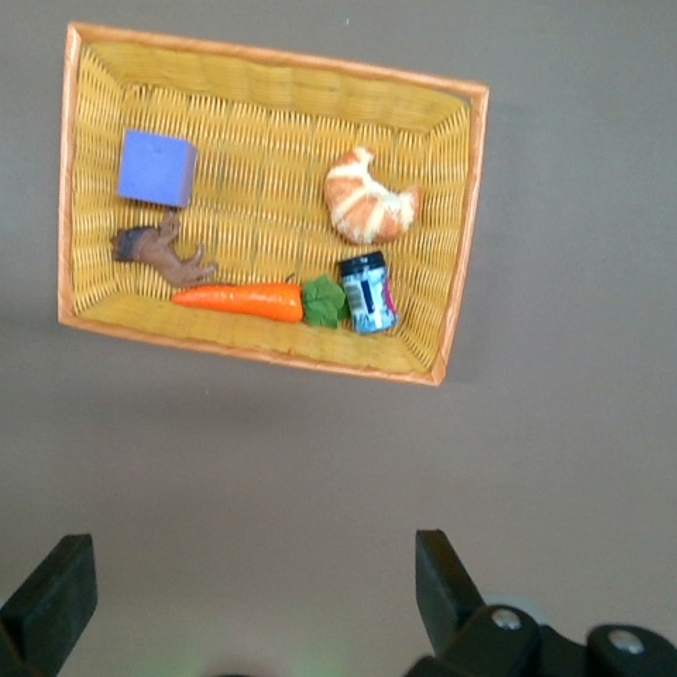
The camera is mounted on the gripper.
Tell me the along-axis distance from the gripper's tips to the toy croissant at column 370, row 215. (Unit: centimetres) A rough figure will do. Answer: approx. 39 centimetres
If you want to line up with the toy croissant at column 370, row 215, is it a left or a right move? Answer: right
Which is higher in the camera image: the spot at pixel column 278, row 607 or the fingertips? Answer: the fingertips
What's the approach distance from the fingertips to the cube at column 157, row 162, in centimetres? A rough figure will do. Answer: approx. 38 centimetres
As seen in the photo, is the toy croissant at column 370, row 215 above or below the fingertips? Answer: above
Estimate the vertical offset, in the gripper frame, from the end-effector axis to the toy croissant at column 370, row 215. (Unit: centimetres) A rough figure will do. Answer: 14 centimetres up
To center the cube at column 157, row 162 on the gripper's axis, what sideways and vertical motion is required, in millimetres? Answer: 117 millimetres left; 187 millimetres up
